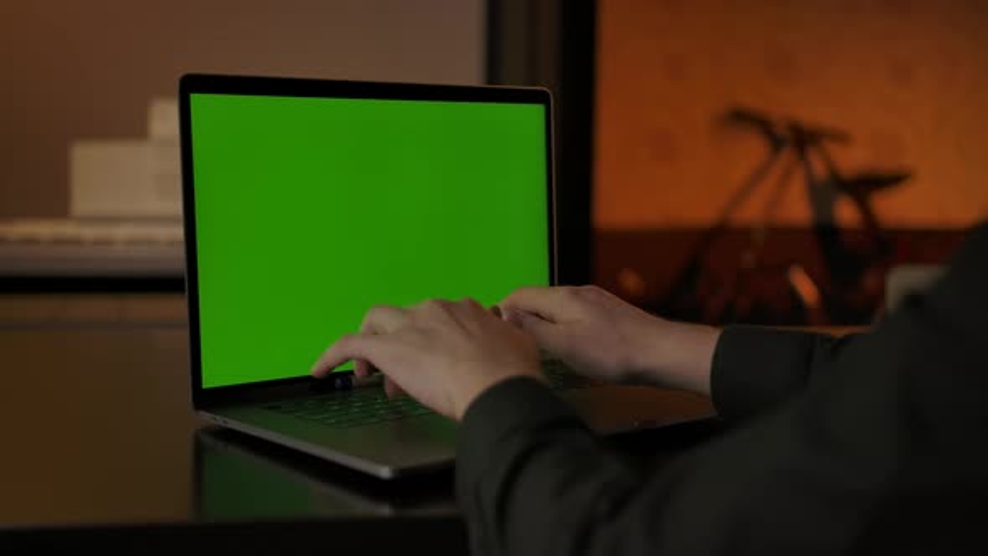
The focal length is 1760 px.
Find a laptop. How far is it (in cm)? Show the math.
Location: (360, 245)
Endpoints: (185, 200), (707, 406)
Span in the image = sqrt((707 - 185)**2 + (406 - 200)**2) = 561 px
Real span ~ 38.9 cm
Distance = focal length * real span / span in the image = 1760 * 38.9 / 561 = 122.0 cm
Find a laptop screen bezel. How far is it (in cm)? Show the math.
Location: (317, 91)
Endpoints: (186, 288), (538, 87)
Span in the image = sqrt((538 - 186)**2 + (288 - 87)**2) = 405 px
Real span ~ 27.7 cm
Distance = focal length * real span / span in the image = 1760 * 27.7 / 405 = 120.4 cm
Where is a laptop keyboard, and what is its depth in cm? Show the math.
Location: (391, 409)
Endpoints: (270, 409), (591, 382)
Span in the image = sqrt((591 - 270)**2 + (409 - 382)**2) = 322 px
Real span ~ 21.1 cm
Distance = focal length * real span / span in the image = 1760 * 21.1 / 322 = 115.3 cm
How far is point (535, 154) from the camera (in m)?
1.359
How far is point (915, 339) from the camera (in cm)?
83.1
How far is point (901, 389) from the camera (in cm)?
82.8
